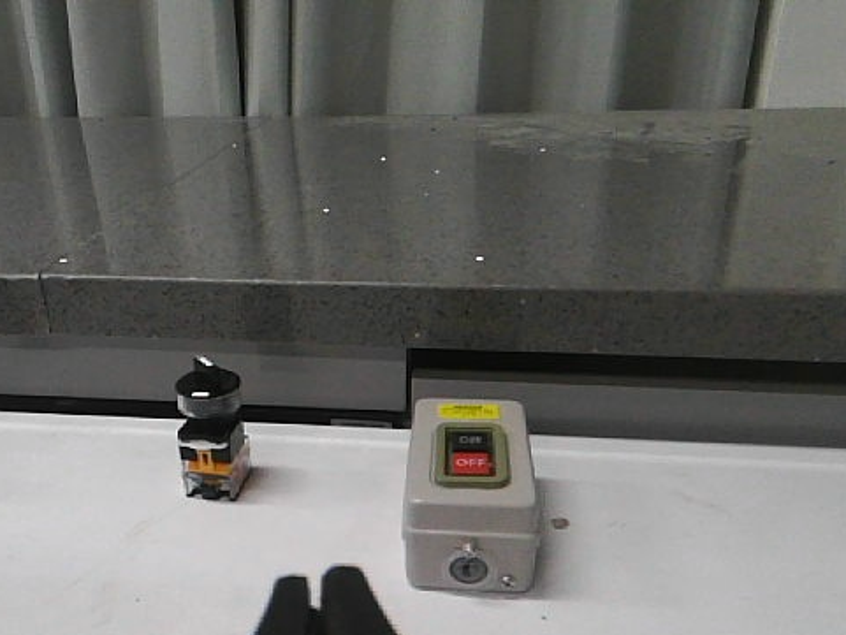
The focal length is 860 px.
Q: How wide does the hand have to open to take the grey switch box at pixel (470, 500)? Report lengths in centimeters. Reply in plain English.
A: The true width of the grey switch box at pixel (470, 500) is 5.6cm.
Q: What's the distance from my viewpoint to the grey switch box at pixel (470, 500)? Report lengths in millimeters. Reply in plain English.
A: The camera sees the grey switch box at pixel (470, 500) at a depth of 372mm.
